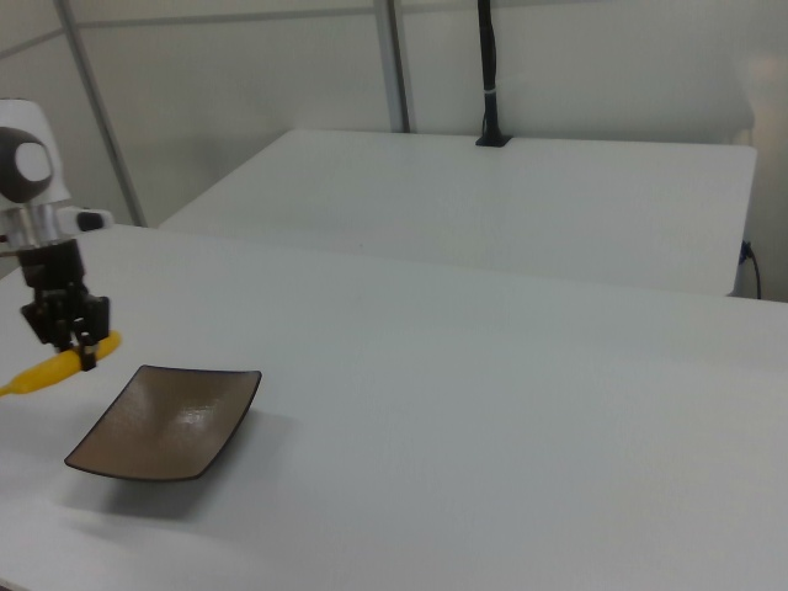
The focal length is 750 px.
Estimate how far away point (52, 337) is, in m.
1.017
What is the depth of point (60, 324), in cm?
101.8
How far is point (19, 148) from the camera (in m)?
0.858
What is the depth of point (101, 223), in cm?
98.3
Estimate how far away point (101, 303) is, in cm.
98.6
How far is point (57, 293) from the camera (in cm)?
99.2
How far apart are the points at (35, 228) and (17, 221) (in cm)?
2.2
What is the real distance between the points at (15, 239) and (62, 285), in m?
0.080
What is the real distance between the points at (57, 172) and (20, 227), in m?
0.084
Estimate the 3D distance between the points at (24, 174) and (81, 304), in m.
0.205
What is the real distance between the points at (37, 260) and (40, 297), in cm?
7.1
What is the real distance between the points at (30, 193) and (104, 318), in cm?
19.4
